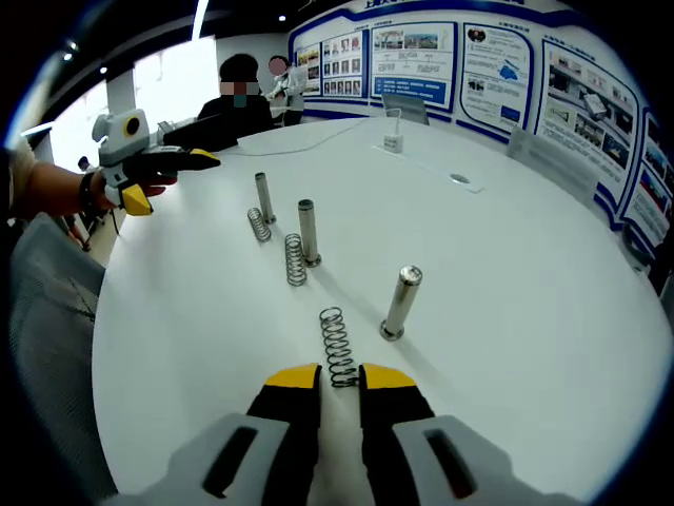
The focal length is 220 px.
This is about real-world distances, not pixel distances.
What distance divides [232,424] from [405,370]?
10.5 centimetres

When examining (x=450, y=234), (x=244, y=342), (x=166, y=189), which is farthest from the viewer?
(x=166, y=189)

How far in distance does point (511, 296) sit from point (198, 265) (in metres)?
0.301

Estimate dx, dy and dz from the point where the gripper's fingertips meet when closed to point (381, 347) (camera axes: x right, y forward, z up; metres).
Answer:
(0.022, 0.009, 0.006)

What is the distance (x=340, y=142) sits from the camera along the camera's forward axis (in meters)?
0.500

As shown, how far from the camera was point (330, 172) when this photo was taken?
1.135ft

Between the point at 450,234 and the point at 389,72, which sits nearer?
the point at 450,234

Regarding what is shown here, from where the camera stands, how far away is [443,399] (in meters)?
0.106

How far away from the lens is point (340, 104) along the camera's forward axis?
282.7 cm

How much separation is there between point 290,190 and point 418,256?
19.9 centimetres

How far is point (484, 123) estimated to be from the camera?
1395 mm

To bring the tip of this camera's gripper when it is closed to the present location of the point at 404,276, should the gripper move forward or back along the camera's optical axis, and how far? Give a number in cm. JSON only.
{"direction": "back", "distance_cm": 2.4}

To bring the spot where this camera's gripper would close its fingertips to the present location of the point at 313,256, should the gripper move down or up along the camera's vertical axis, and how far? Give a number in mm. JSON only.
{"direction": "up", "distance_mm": 65}

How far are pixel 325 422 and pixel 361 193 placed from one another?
26.2 centimetres

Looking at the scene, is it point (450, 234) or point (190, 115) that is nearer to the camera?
point (450, 234)

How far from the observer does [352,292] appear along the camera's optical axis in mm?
168

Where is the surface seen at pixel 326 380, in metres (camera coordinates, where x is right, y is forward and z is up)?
(-0.008, 0.119, -0.071)

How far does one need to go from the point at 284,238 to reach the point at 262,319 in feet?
0.307

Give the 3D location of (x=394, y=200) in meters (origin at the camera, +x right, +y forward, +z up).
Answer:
(0.069, 0.274, 0.078)

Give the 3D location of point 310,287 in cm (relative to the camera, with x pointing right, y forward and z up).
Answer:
(-2.4, 17.2, -2.1)

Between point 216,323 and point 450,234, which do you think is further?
point 450,234

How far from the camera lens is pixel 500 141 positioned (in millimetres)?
1357

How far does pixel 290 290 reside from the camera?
6.67 inches

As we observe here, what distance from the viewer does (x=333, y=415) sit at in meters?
0.103

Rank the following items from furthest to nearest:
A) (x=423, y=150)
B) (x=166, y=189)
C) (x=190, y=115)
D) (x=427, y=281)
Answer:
1. (x=190, y=115)
2. (x=423, y=150)
3. (x=166, y=189)
4. (x=427, y=281)

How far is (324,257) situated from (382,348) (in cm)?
9.5

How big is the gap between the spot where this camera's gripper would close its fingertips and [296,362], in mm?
32
